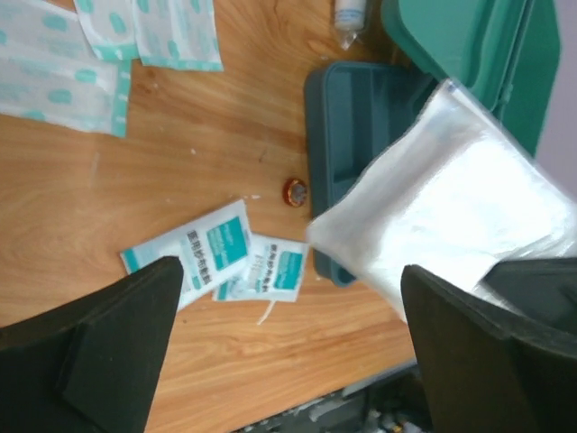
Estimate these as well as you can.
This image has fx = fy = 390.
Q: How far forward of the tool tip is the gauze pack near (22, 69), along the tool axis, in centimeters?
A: Approximately 10.5cm
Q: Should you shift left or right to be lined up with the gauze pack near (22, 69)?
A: Left
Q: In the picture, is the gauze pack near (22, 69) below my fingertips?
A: No
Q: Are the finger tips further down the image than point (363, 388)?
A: No
